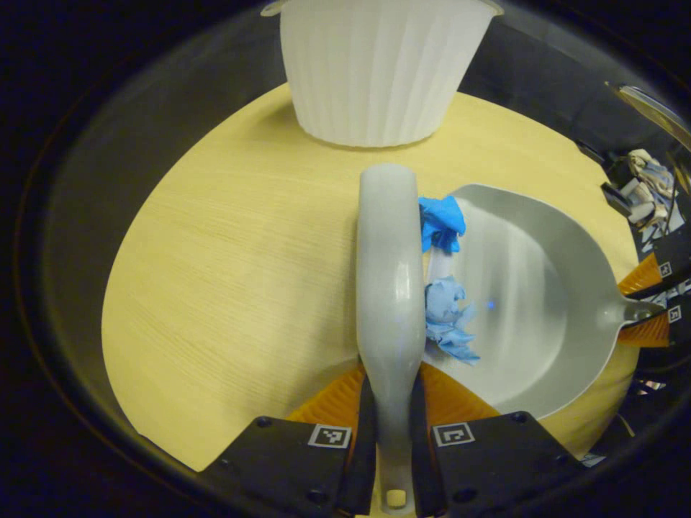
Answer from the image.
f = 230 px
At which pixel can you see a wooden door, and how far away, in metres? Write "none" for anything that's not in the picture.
none
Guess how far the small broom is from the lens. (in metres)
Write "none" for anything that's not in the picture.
0.098m
